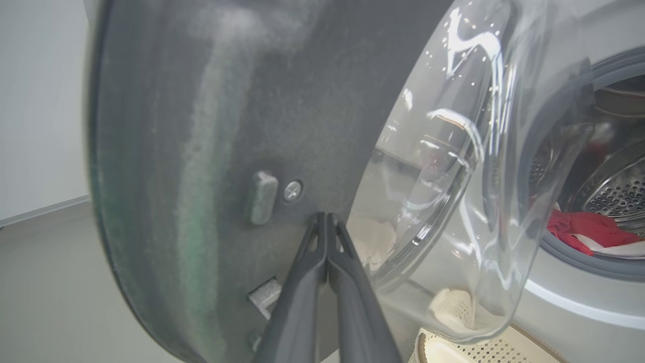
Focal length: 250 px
**Of the point at x=569, y=349 and the point at x=69, y=198, which lies nearer to the camera?**
The point at x=569, y=349.

**How far is the point at x=567, y=339 from me, looking through this camera?**
40.7 cm.

